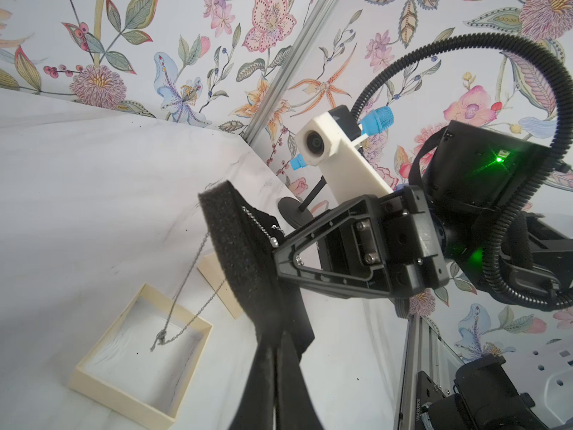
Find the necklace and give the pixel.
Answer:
(161, 337)

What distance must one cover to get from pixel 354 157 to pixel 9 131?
433 mm

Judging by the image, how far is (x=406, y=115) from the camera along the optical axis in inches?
24.84

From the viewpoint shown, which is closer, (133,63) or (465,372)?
(465,372)

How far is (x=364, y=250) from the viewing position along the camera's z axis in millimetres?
163

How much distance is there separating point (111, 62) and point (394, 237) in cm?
54.9

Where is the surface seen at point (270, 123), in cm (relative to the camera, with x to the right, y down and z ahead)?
(-5.7, -29.4, 81.8)

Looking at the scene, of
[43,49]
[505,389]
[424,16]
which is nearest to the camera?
[505,389]

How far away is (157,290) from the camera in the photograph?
0.28 m

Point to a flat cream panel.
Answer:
[229,302]

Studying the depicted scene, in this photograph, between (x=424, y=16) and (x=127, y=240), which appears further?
(x=424, y=16)

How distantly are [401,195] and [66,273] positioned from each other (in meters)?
0.31

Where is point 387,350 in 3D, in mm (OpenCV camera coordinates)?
(192, 243, 475)

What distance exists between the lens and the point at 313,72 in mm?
728

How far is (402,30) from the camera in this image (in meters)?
0.61

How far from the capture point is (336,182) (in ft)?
0.68

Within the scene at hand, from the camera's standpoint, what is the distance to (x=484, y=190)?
17.7 centimetres

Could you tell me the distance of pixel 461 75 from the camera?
56.8 cm

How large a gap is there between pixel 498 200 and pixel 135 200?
41.2cm
